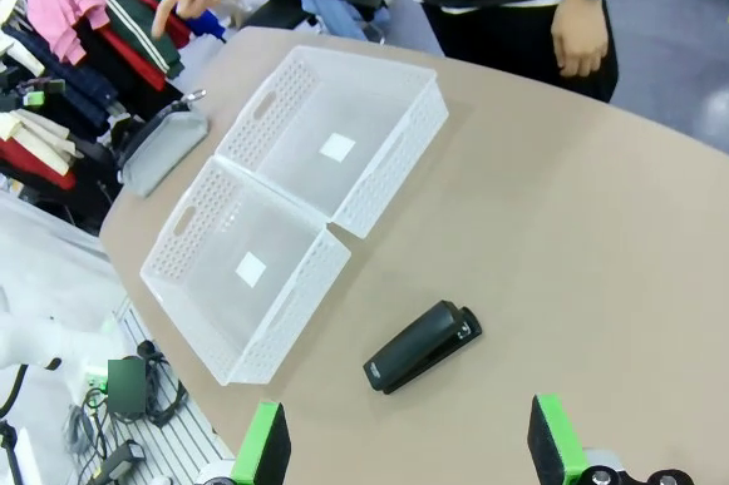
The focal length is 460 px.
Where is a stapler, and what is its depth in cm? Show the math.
Position in the image: (423, 346)
Edges: (368, 379), (469, 312)
Size in pixels = √((469 - 368)² + (379 - 312)²) = 121 px
True size ≈ 11.9 cm
Depth = focal length · true size / size in pixels = 460 · 11.9 / 121 = 45.2 cm
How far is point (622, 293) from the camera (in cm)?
39.2
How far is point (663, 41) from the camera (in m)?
1.417
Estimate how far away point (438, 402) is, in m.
0.437
